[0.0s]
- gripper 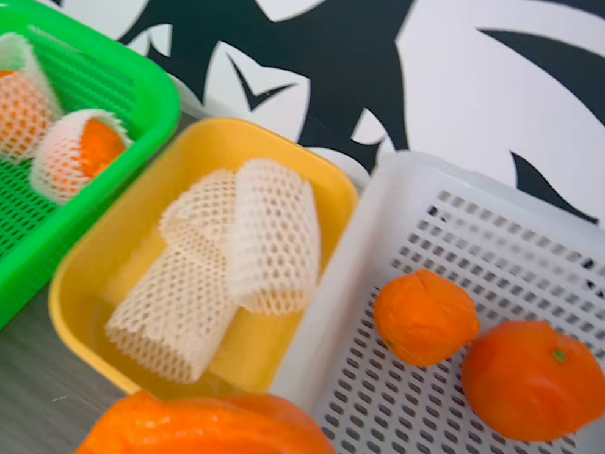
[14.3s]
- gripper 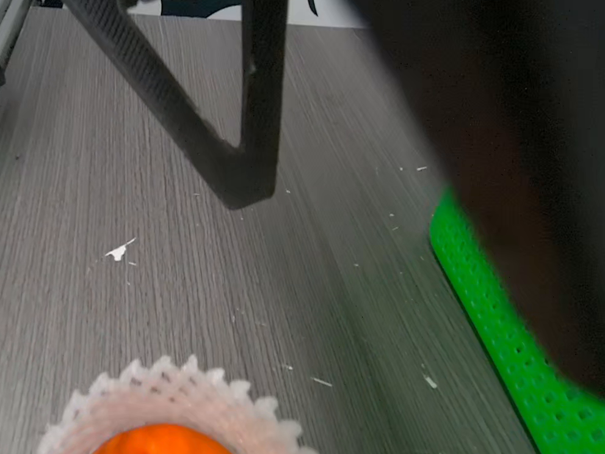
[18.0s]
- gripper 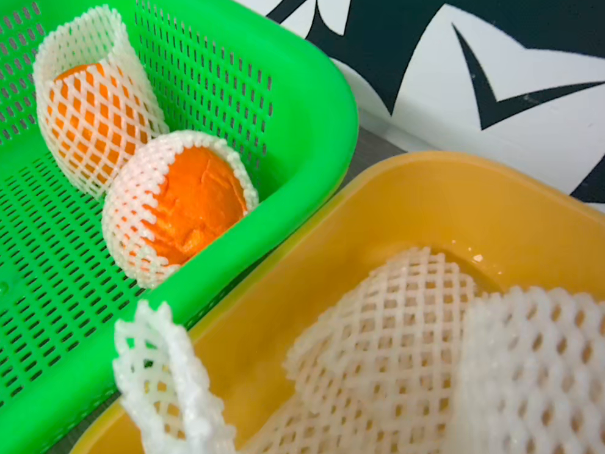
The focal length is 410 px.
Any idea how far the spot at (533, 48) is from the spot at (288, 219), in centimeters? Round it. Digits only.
20
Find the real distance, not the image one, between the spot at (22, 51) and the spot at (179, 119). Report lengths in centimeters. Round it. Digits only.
12
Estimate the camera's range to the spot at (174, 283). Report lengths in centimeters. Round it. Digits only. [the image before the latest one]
22
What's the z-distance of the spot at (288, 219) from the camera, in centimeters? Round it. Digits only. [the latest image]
15
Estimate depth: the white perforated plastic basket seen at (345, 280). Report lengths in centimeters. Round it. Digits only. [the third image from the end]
26
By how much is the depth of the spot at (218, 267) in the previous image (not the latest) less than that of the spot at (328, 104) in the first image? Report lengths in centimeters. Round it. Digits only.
22
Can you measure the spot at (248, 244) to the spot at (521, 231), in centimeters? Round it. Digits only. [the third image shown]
14
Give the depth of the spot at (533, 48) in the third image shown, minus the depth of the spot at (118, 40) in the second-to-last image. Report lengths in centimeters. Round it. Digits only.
18
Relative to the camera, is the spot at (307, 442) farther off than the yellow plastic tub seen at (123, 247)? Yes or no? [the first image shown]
no
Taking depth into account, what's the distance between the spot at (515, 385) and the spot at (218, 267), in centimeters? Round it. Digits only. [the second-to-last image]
15
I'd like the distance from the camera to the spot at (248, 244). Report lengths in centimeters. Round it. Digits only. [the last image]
14
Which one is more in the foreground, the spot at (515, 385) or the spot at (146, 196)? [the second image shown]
spot at (515, 385)
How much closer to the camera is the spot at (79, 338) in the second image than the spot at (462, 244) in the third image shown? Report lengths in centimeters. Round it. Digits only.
6
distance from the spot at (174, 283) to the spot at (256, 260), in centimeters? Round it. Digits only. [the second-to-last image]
5
